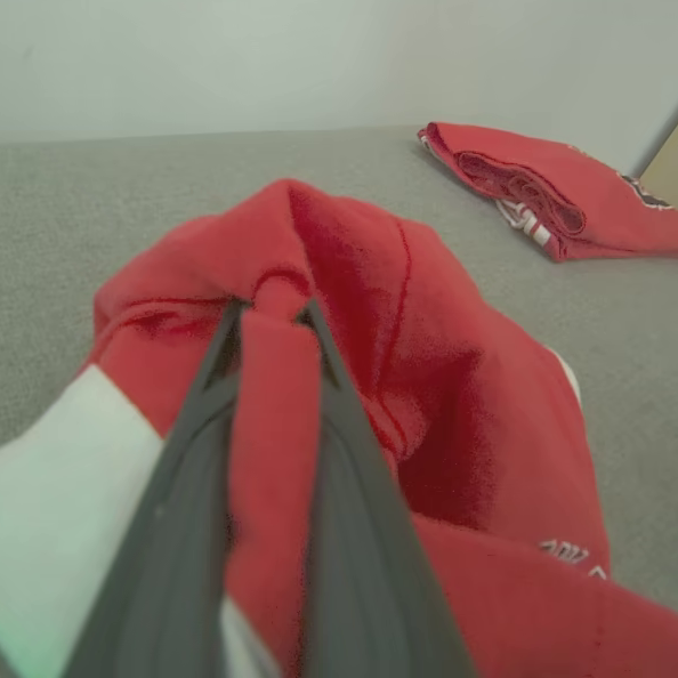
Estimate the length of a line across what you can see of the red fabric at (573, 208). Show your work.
Physical size ≈ 20.5 cm
Endpoints: (424, 128), (662, 256)
Size in pixels = sqrt((662 - 424)^2 + (256 - 128)^2) = 270 px
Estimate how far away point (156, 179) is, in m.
0.321
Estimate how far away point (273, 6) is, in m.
0.522
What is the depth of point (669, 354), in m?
0.318
